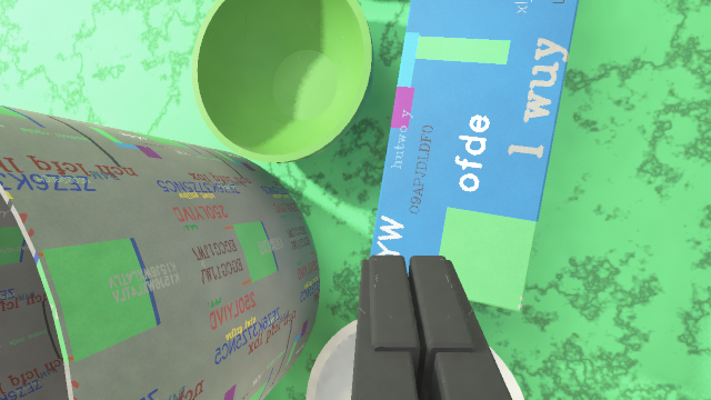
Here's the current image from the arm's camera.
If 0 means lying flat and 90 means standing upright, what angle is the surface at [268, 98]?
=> 32 deg
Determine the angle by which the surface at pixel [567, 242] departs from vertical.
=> 90 deg
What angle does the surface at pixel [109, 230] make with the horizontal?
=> 90 deg
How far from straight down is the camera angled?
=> 15 deg
